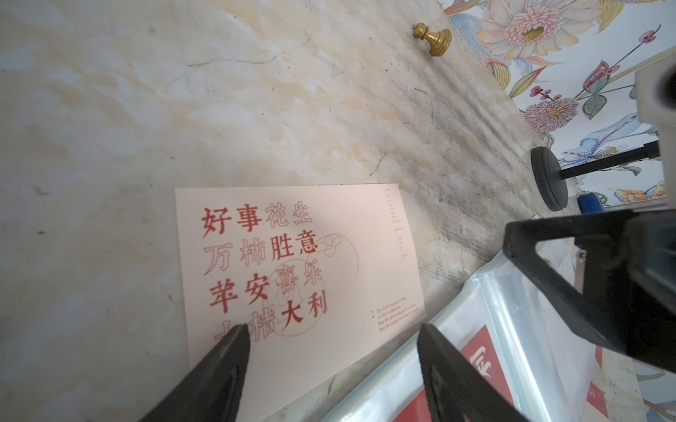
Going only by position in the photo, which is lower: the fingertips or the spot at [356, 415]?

The spot at [356, 415].

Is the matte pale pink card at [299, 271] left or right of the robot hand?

Left.

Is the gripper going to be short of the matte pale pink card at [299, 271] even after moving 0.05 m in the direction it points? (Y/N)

N.

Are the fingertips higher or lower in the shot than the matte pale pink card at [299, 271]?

Lower.

